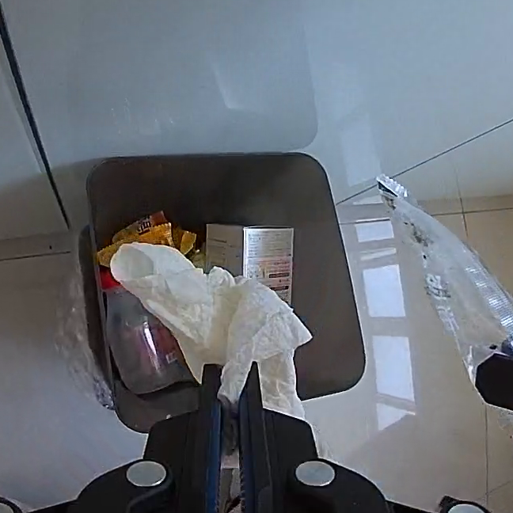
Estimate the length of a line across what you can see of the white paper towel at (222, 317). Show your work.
Real size: about 2.9 cm
Edges: (187, 364), (252, 280)
Size in the image = sqrt((252 - 187)^2 + (364 - 280)^2) = 106 px
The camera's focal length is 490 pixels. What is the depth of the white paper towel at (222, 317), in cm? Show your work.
Depth = focal length * real size / size in the image = 490 * 2.9 / 106 = 13.4 cm
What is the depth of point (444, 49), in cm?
22.9
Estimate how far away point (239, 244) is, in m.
0.42
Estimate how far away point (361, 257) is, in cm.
81.7
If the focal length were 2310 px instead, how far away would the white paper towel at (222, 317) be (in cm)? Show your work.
Depth = focal length * real size / size in the image = 2310 * 2.9 / 106 = 63.2 cm
